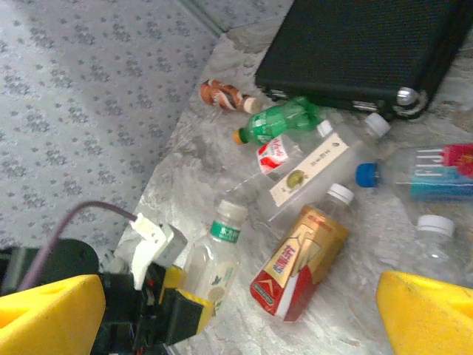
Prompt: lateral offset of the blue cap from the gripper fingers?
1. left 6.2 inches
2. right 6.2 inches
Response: 2

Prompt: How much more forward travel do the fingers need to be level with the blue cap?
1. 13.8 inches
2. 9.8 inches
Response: 2

